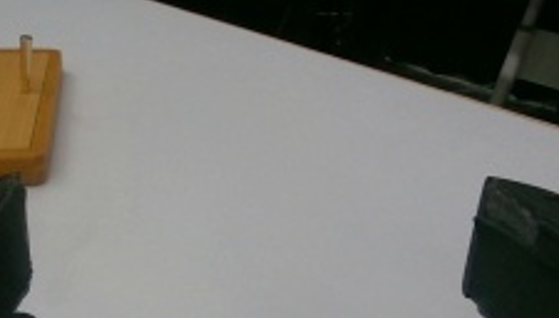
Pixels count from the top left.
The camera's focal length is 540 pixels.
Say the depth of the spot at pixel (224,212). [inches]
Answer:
The spot at pixel (224,212) sits about 11.9 inches away.
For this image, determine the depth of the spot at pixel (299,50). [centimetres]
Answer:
I'd say 55.8 centimetres.
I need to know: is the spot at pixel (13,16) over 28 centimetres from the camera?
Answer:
Yes.
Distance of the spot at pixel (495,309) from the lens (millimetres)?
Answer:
86 millimetres.
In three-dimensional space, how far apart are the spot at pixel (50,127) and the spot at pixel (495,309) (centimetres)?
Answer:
I get 29.9 centimetres.
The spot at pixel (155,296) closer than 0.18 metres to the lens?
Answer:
No.
